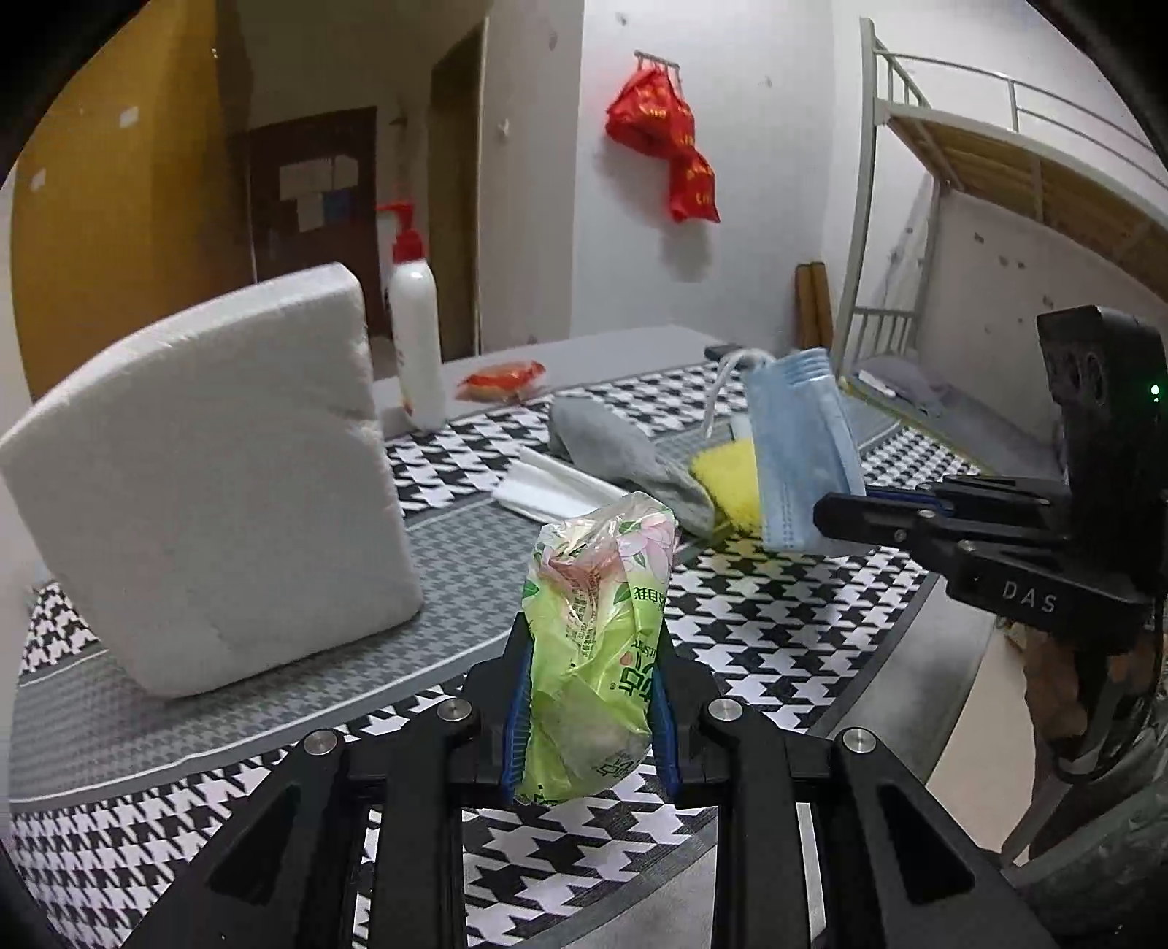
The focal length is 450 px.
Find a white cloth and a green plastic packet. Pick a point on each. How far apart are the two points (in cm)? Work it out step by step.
White cloth: pixel (541, 489), depth: about 29.1 cm
Green plastic packet: pixel (598, 571), depth: about 11.0 cm
Difference in the image plane: about 4.3 cm
Depth difference = 29.1 - 11.0 = 18.1 cm
Distance = sqrt(difference in the image plane^2 + depth difference^2) = sqrt(4.3^2 + 18.1^2) = 18.6 cm
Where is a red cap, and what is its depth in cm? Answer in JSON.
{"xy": [407, 248], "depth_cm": 29.4}
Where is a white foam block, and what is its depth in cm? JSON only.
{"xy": [201, 485], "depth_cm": 11.6}
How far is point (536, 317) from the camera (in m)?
1.581
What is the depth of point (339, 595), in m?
0.177
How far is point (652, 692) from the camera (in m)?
0.092
